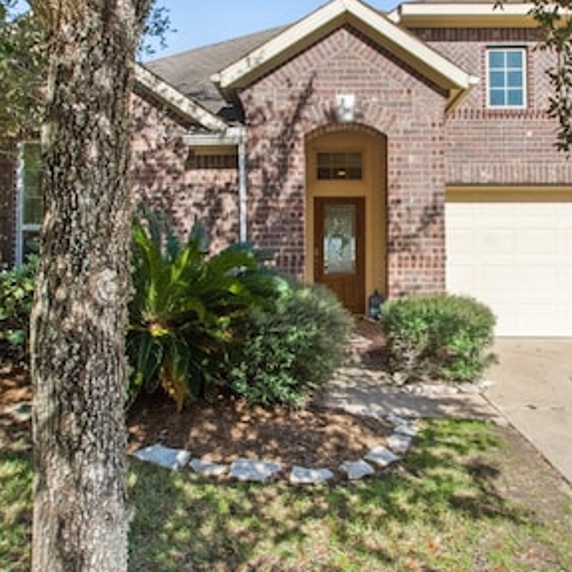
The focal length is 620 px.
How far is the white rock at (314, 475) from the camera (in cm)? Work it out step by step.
Opposite edges: (288, 475), (335, 476)
Real size: about 31.0 cm
Apparent size = sqrt((335 - 288)^2 + (476 - 475)^2) = 47 px
Depth = focal length * real size / apparent size = 620 * 31.0 / 47 = 408.9 cm
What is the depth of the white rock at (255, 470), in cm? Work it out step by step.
Opposite edges: (229, 466), (280, 471)
Real size: about 34.1 cm
Apparent size = sqrt((280 - 229)^2 + (471 - 466)^2) = 51 px
Depth = focal length * real size / apparent size = 620 * 34.1 / 51 = 414.5 cm
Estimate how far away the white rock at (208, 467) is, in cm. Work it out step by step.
Opposite edges: (188, 464), (227, 473)
Real size: about 26.6 cm
Apparent size = sqrt((227 - 188)^2 + (473 - 464)^2) = 40 px
Depth = focal length * real size / apparent size = 620 * 26.6 / 40 = 412.3 cm
